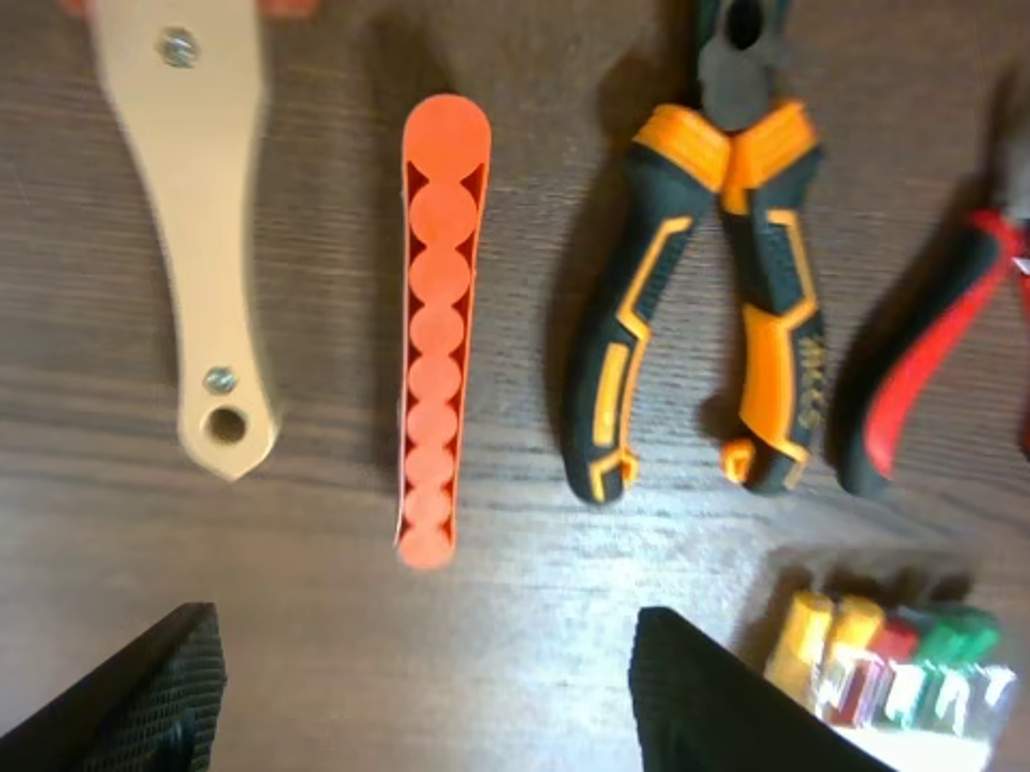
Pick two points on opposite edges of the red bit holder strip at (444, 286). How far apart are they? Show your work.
Physical span ~ 12.2 cm
Edges: (440, 565), (448, 95)
Span in the image = sqrt((448 - 440)**2 + (565 - 95)**2) = 470 px
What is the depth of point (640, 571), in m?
0.225
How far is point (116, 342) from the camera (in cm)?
19.0
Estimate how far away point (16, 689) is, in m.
0.240
